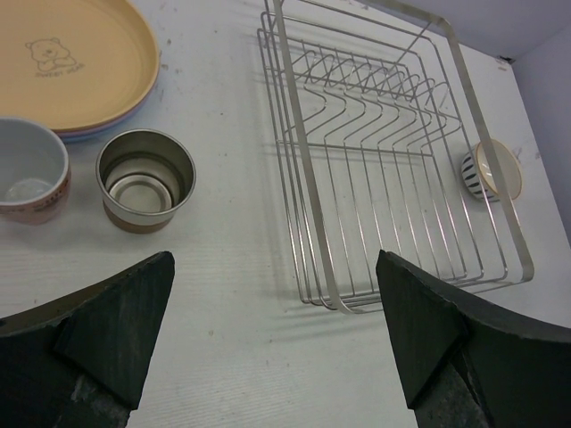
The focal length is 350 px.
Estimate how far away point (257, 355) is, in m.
0.361
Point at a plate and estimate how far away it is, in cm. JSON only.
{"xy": [80, 62], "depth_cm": 34.6}
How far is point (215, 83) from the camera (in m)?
0.436
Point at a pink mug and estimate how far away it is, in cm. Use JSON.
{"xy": [34, 160], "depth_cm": 29.5}
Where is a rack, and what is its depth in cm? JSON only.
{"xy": [366, 98], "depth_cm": 55.0}
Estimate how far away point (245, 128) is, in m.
0.436
